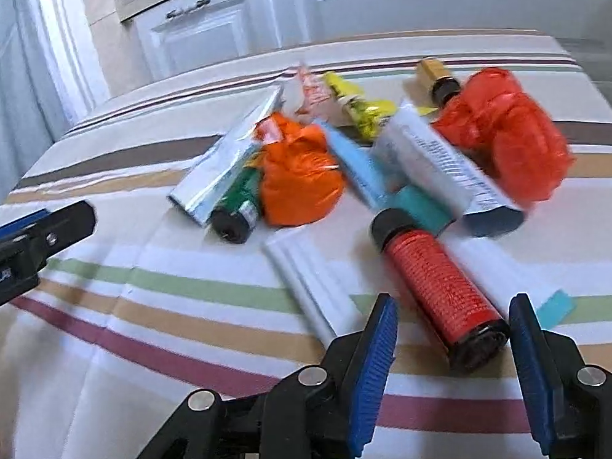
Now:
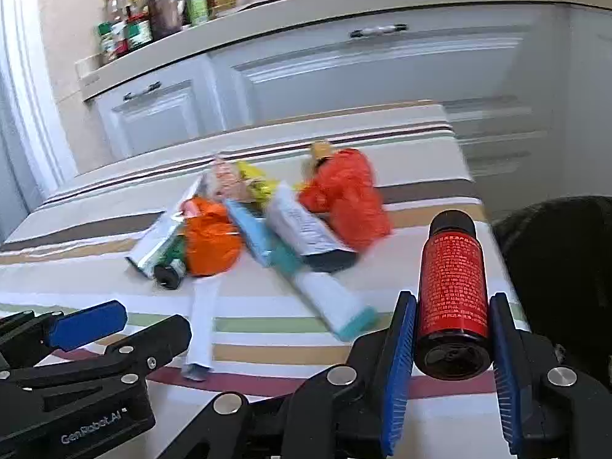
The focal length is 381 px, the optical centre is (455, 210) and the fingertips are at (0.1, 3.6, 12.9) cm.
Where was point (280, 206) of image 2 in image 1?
[408, 134]
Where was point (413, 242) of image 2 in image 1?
[585, 198]
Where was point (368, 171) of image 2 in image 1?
[531, 99]
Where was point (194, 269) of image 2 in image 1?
[272, 216]
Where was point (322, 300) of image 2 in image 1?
[489, 277]
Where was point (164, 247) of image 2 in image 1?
[225, 182]
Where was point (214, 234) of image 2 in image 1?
[309, 169]
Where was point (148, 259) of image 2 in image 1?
[200, 199]
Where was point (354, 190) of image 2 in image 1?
[534, 122]
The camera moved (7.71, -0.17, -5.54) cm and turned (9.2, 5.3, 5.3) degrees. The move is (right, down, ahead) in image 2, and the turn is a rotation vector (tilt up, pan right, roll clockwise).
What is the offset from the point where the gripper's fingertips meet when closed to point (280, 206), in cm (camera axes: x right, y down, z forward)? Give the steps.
Same point in image 1: (408, 134)
Lens distortion: too large to triangulate
Depth: about 23.8 cm
Right of the camera: about -11.8 cm
Down from the camera: about -0.3 cm
From the fingertips = (right, down, depth) - fingertips = (-11.8, -0.3, 23.8) - (0.1, 3.6, 12.9) = (-11.9, -3.9, 10.9) cm
Would closing now pinch that exact spot? no
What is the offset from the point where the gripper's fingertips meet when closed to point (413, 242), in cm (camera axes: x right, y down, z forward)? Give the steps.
Same point in image 1: (585, 198)
Lens distortion: small
Without the rotation = (585, 198) rotated by (-9.2, -5.3, -5.3) degrees = (549, 249)
Disparity in x = 549 - 413 = 136 px
Pixels from centre = 549 - 455 = 94 px
Depth = (focal length * move right - pixels from centre * move ahead) / disparity = (381 * 7.71 - 94 * (-5.54)) / 136 = (2937.51 - (-520.76)) / 136 = 3458.27 / 136 = 25.4 cm
Right of the camera = (x - centre x) * depth / focal length = (413 - 455) * 25.4 / 381 = -2.8 cm
Down from the camera = (y - centre y) * depth / focal length = (242 - 210) * 25.4 / 381 = 2.1 cm
From the fingertips = (right, down, depth) - fingertips = (-2.8, 2.1, 25.4) - (0.1, 3.6, 12.9) = (-2.9, -1.5, 12.5) cm
Would closing now pinch that exact spot? no
